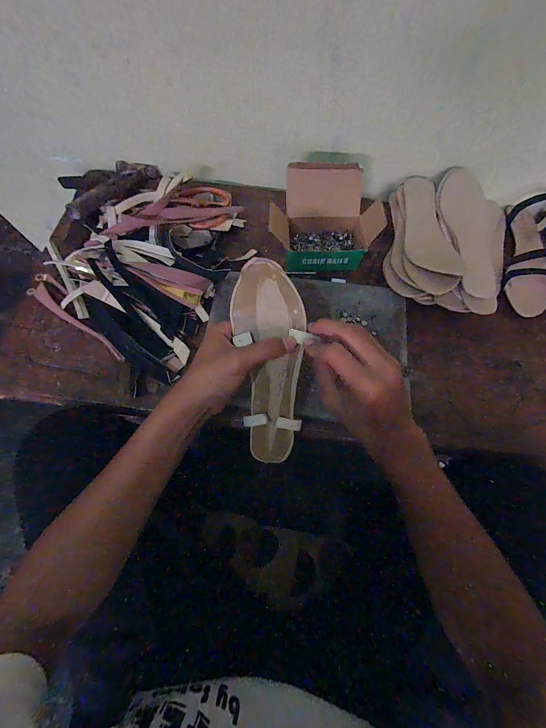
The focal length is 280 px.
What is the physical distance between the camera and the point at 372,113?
425 millimetres

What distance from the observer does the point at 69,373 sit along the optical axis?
0.398m

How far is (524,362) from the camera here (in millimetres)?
412

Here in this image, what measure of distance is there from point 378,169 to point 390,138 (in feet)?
0.141

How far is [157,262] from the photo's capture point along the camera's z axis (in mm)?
411

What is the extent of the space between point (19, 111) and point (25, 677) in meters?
0.807

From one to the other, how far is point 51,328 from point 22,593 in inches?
13.44

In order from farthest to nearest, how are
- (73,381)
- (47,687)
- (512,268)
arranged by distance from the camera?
(512,268), (73,381), (47,687)

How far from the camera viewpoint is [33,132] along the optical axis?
1.773 ft

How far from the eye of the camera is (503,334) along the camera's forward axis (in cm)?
42.0

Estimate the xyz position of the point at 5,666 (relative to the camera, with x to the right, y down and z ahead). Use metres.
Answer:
(-0.191, 0.216, 0.197)

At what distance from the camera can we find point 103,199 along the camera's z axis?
454 mm

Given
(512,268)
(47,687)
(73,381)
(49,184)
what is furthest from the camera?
(49,184)

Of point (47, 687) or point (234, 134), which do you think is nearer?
point (47, 687)

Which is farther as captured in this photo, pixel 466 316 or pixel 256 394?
pixel 466 316

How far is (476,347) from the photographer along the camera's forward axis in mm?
418

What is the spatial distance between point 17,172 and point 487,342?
0.951m

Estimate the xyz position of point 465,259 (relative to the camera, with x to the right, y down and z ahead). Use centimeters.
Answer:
(28.6, -15.5, 41.2)

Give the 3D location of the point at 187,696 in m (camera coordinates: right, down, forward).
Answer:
(-0.076, 0.298, 0.247)

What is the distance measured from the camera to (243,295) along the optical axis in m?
0.288

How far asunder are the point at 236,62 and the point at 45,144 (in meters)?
0.438

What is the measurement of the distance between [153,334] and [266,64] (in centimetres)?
42.0
